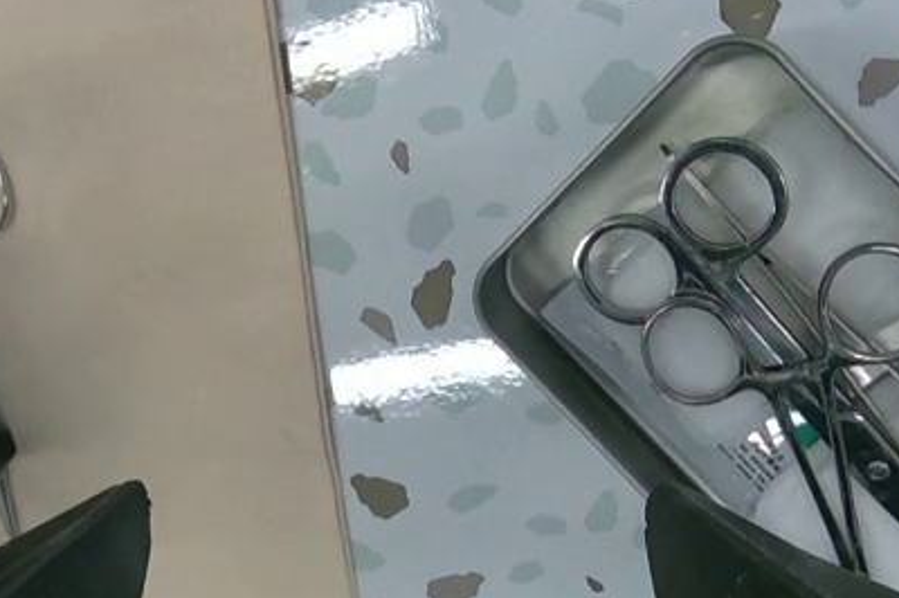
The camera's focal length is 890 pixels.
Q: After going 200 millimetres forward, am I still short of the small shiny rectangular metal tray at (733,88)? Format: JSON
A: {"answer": false}
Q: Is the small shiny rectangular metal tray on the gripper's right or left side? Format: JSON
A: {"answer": "right"}
